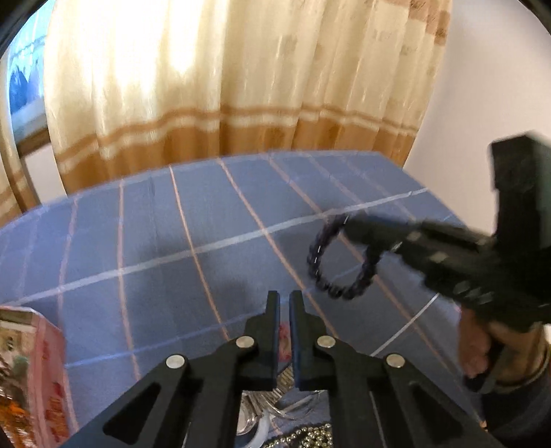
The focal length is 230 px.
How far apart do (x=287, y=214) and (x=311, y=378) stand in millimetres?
257

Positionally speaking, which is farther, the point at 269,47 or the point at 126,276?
the point at 269,47

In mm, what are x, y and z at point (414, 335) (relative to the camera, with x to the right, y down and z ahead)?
(153, 120, 190)

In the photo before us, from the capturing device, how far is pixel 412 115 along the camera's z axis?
43.78 inches

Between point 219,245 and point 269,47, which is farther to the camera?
point 269,47

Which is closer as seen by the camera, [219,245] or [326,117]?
[219,245]

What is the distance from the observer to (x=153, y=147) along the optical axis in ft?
1.905

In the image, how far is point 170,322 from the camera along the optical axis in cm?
17.6

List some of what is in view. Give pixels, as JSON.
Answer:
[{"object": "silver ball-chain", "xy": [309, 445]}]

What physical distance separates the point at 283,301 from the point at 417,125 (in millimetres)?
1603

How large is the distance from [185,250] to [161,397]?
8.22 inches

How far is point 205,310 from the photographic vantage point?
19.2 cm

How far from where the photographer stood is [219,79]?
0.547 meters

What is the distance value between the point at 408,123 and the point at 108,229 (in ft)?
5.037

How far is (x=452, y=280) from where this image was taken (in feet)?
0.272

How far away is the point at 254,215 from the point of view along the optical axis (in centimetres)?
30.0

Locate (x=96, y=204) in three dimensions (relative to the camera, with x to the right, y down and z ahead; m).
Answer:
(-0.280, -0.036, 0.269)

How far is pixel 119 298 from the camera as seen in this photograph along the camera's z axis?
180 mm
